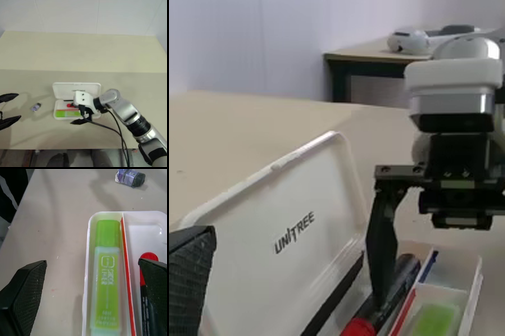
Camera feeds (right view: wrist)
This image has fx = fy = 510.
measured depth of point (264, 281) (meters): 0.277
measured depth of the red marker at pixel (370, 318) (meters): 0.294
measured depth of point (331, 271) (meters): 0.348
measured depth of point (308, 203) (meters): 0.331
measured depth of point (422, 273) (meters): 0.347
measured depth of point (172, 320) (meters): 0.078
